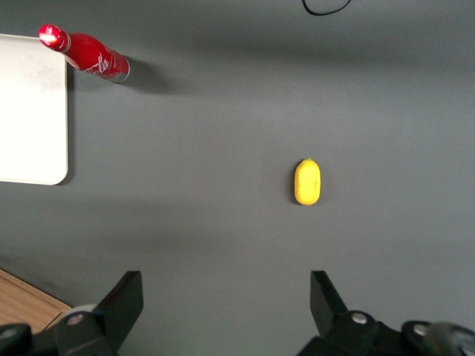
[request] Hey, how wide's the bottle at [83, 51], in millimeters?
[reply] Around 50 millimeters across.
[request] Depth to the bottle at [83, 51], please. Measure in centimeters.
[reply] I'd estimate 39.0 centimeters.
